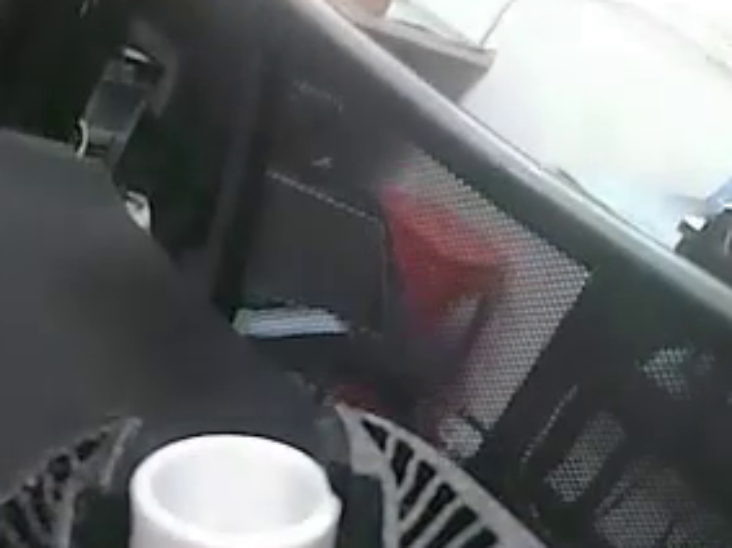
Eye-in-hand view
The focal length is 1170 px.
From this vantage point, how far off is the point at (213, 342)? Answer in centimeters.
65.7 centimeters

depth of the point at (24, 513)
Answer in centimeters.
10.7 centimeters

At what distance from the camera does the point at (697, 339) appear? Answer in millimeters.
624 millimeters

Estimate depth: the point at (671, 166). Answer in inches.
85.5 inches

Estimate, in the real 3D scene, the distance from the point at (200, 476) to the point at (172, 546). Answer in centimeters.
1.2 centimeters

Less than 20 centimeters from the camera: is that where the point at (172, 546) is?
Yep

